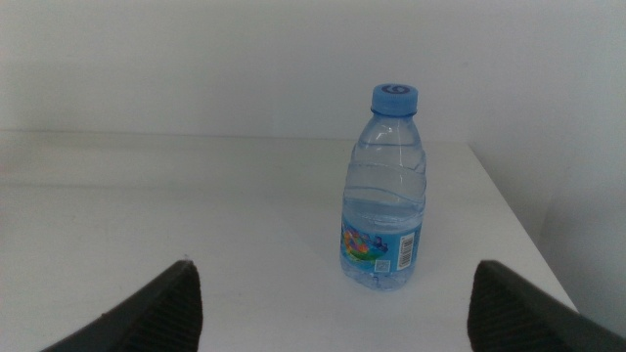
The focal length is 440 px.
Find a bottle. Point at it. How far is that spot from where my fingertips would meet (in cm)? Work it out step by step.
Where the fingertips would meet: pixel (337, 293), depth ~ 11.9 cm
Bottle: pixel (385, 179), depth ~ 32.5 cm
Ahead = object depth - fingertip depth = 32.5 - 11.9 = 20.6 cm
Right of the fingertips ~ 4.7 cm
Down from the fingertips ~ -2.9 cm
Distance = sqrt(ahead**2 + right**2 + down**2) = sqrt(20.6**2 + 4.7**2 + (-2.9)**2) = 21.3 cm
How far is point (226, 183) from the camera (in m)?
0.529
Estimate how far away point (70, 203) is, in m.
0.473
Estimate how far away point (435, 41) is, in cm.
57.8
